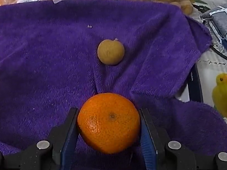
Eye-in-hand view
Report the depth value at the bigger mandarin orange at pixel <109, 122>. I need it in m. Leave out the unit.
0.094
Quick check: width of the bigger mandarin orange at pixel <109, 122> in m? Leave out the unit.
0.037
